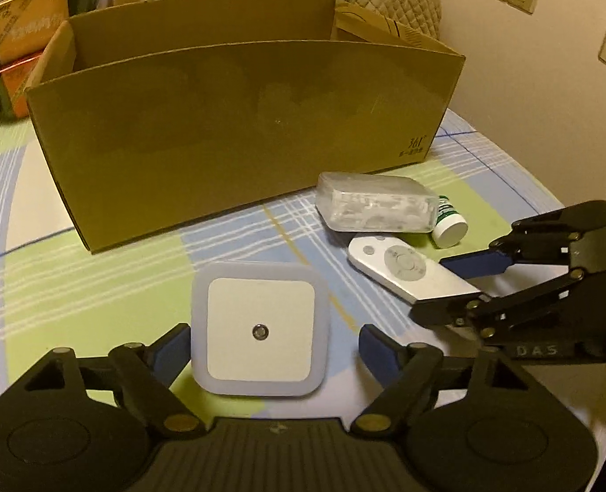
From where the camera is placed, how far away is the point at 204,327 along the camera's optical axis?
138 mm

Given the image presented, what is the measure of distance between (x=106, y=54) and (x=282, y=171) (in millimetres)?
241

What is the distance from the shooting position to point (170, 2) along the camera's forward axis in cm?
25.3

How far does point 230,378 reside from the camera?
0.445 ft

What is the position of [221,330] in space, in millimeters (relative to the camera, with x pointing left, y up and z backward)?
(36, -37, -138)

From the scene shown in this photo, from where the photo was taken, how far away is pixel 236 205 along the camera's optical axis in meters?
0.240

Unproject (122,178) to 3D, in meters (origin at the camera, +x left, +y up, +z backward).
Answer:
(0.106, 0.040, -0.170)

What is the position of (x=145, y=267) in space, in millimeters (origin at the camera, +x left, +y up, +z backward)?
(105, -14, -201)

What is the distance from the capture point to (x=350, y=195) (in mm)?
220

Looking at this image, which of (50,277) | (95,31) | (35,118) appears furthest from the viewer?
(95,31)

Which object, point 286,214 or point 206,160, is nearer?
point 206,160

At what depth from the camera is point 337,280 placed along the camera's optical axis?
22.1 centimetres

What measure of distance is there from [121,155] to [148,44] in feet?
0.703

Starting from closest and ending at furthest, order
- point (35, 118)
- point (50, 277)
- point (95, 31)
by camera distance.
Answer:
point (35, 118) < point (50, 277) < point (95, 31)

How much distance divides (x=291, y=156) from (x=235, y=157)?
0.044m

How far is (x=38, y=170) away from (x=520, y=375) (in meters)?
0.380

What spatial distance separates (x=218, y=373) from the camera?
0.444 ft

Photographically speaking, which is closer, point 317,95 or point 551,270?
point 317,95

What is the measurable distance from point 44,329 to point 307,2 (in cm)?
43.2

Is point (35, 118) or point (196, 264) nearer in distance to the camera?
point (35, 118)

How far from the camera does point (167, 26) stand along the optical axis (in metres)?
0.272

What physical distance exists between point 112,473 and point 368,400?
0.506 ft

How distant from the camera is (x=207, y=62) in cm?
14.5
